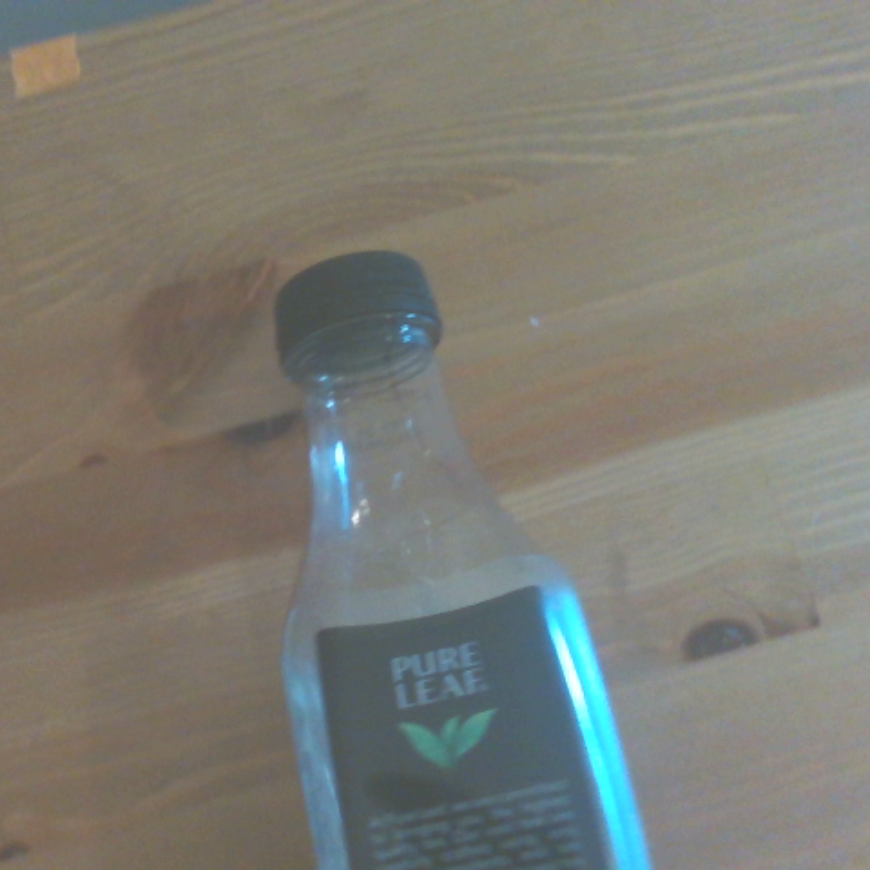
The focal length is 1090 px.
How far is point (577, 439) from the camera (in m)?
0.30
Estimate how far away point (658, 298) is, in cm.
31.4
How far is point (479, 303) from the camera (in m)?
0.32
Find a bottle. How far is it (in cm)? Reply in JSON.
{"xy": [446, 698], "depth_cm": 20.5}
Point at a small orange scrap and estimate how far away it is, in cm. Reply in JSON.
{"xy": [46, 67], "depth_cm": 34.0}
